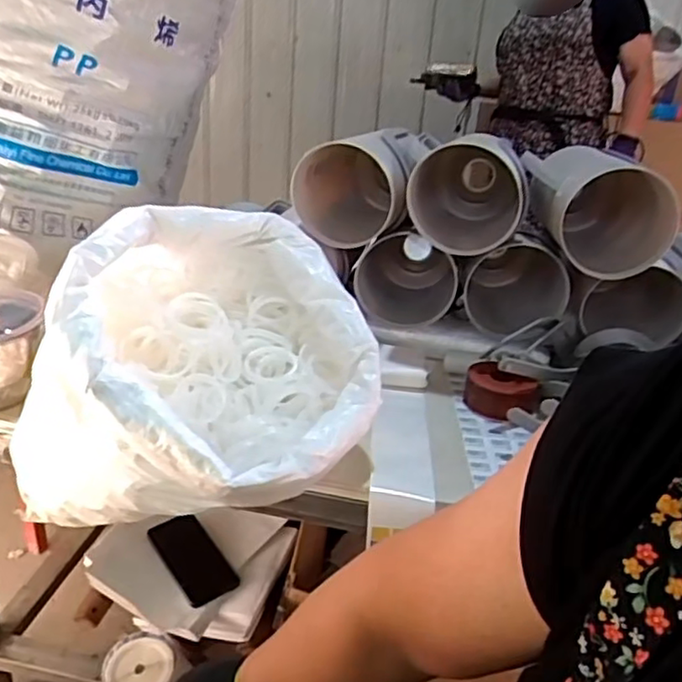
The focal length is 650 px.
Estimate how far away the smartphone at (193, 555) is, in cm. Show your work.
Edge pixels: (168, 519), (219, 597)
Real size across the line of sight ~ 13.7 cm
Size in the image = sqrt((219 - 168)**2 + (597 - 519)**2) = 93 px
Depth = focal length * real size / size in the image = 650 * 13.7 / 93 = 95.8 cm
